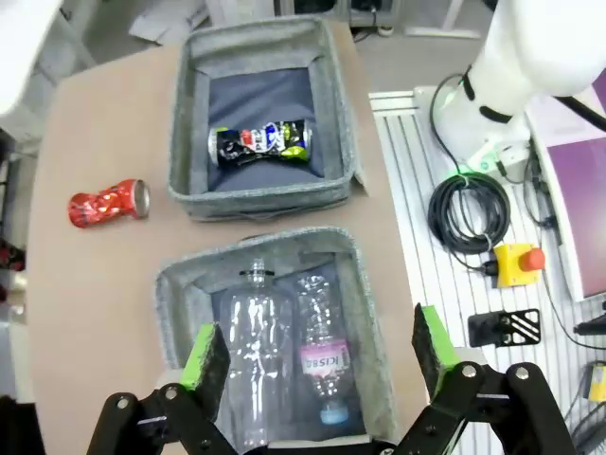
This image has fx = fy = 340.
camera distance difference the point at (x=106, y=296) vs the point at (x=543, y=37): 16 centimeters.
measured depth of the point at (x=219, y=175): 46 centimeters.
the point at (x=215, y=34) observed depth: 45 centimeters.
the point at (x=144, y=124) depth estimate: 50 centimeters.
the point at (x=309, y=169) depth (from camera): 46 centimeters.
